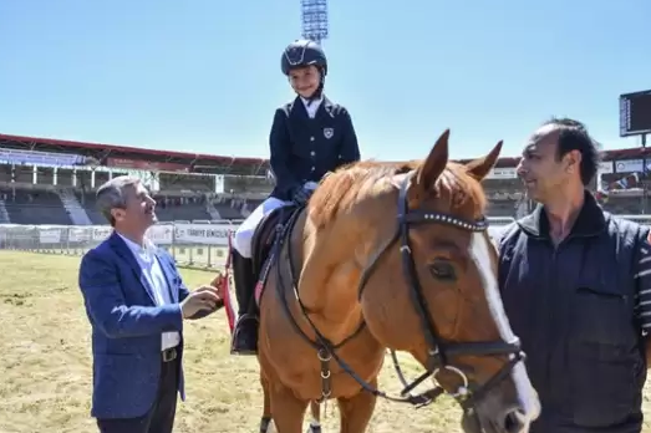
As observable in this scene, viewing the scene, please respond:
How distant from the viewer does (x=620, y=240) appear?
6.58ft

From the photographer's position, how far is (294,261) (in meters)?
2.94

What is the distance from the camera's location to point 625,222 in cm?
206

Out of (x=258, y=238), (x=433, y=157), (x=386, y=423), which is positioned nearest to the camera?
(x=433, y=157)

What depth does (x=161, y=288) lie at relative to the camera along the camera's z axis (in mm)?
2971

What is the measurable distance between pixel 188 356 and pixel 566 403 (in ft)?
21.5

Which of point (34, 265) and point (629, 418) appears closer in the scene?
point (629, 418)

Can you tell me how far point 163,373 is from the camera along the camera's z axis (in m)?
2.92

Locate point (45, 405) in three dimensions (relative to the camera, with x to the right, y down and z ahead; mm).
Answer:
(-3064, 2067, 5593)

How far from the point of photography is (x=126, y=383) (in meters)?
2.60

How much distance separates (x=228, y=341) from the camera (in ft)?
28.4

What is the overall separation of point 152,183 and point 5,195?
13.2m

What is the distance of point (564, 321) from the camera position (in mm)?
1997

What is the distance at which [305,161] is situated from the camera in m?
3.85

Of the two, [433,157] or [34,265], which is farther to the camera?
[34,265]

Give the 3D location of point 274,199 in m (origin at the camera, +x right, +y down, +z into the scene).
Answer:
(-0.38, -0.12, 3.82)

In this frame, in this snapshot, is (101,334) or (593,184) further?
(101,334)

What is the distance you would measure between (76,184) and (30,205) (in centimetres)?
522

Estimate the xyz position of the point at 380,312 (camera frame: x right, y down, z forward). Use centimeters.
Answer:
(22, 39, 203)

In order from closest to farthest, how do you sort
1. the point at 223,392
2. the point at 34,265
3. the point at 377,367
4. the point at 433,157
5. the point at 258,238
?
the point at 433,157 → the point at 377,367 → the point at 258,238 → the point at 223,392 → the point at 34,265

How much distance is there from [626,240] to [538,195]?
1.26 ft

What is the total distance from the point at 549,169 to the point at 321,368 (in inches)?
62.3

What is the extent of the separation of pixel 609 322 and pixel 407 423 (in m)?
3.64
